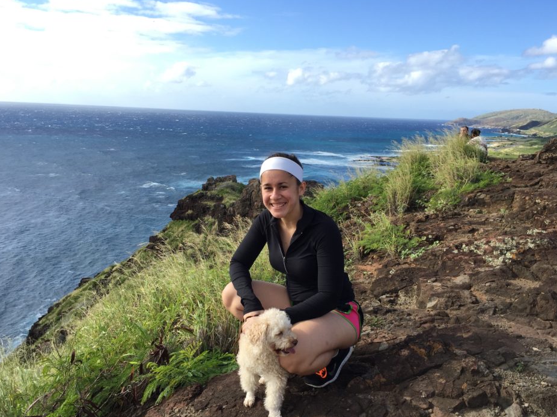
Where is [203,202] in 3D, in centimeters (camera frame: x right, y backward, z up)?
(-399, -2042, 32)

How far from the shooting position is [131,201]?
36463mm

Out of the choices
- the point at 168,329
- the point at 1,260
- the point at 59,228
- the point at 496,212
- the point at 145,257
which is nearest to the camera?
the point at 168,329

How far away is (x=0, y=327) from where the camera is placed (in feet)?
55.7

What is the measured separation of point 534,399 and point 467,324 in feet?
3.42

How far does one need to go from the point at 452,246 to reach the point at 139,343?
413 cm

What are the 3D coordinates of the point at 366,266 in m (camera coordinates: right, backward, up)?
(1.25, -5.50, -0.82)

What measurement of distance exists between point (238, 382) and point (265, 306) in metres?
0.60

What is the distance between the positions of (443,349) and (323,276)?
3.84 feet

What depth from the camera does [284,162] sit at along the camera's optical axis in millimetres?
2800

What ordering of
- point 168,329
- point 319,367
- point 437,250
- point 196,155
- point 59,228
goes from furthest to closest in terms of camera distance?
1. point 196,155
2. point 59,228
3. point 437,250
4. point 168,329
5. point 319,367

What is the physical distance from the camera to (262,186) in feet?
9.57

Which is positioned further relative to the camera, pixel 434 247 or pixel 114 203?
pixel 114 203

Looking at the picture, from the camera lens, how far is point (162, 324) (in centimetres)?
388

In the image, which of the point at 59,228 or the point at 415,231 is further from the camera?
the point at 59,228

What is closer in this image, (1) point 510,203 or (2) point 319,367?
(2) point 319,367

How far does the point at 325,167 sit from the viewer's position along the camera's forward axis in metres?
45.0

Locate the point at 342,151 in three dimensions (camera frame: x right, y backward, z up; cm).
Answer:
(1134, -6839, 1007)

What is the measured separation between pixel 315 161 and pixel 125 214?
2782cm

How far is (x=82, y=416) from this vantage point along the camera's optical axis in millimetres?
2807

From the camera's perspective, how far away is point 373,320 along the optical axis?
380 cm

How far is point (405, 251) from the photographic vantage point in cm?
551

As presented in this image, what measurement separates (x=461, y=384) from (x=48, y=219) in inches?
1364
